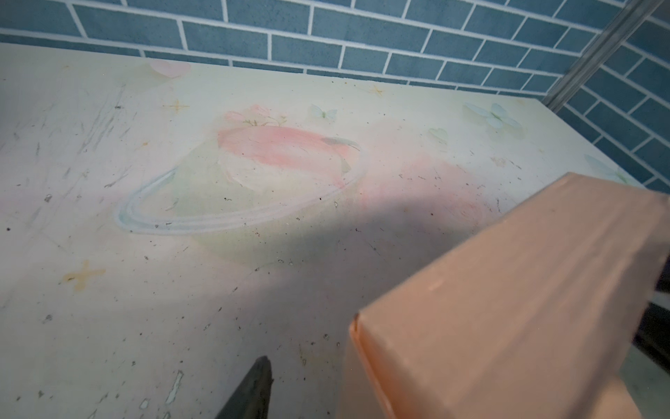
The distance between the lens and the box at 538,341 is 6.9 centimetres.
The horizontal and vertical correction to target the box at 538,341 is 6.2 centimetres right and 2.8 centimetres up.
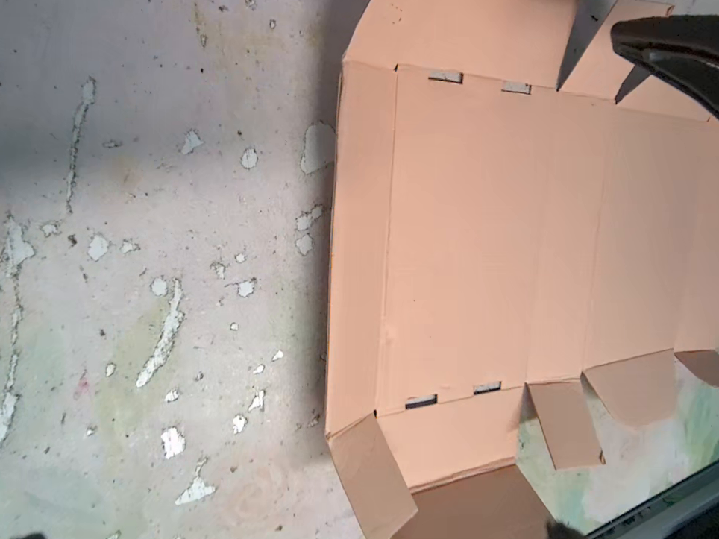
The distance between the lens and the paper box at 541,211 is 26.2 centimetres.
